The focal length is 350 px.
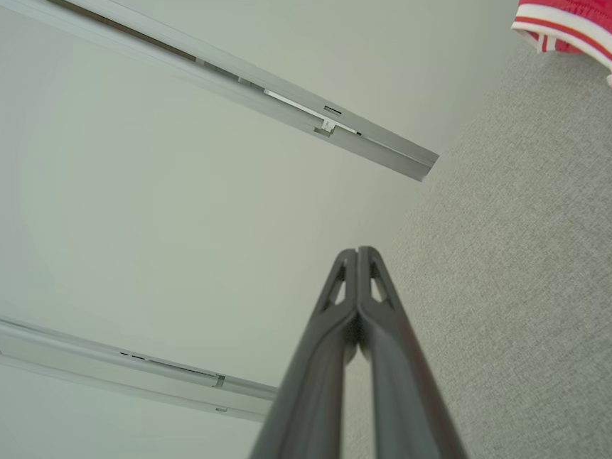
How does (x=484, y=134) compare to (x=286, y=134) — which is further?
(x=286, y=134)

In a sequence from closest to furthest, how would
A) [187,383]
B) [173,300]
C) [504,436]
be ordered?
[504,436] < [173,300] < [187,383]

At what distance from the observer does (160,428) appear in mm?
1318

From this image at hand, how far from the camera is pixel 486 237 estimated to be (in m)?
0.258

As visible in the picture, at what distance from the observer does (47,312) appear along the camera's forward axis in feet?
3.957

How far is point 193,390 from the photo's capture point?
131.6 cm

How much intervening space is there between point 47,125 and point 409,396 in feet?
3.188

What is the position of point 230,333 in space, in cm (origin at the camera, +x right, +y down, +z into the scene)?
(-24.1, 33.8, 116.7)

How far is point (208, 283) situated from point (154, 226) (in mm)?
223

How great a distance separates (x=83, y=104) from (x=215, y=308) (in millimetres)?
634

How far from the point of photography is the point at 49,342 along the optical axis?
120.6cm

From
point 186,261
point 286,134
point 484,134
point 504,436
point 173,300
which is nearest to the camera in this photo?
point 504,436

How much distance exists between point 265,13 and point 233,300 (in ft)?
2.501

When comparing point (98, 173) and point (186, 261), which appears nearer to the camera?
point (98, 173)

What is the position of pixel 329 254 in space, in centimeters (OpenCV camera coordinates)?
(6.2, 6.6, 90.8)

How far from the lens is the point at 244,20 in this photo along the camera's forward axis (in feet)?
2.047

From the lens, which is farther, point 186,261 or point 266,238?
point 186,261

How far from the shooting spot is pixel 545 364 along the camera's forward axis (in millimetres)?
175

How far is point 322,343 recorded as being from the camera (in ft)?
0.231

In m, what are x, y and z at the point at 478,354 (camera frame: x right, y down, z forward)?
(0.116, 0.085, 0.224)

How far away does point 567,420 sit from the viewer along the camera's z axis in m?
0.154

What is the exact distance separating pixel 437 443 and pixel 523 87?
33.0cm

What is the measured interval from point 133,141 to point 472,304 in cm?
78.4
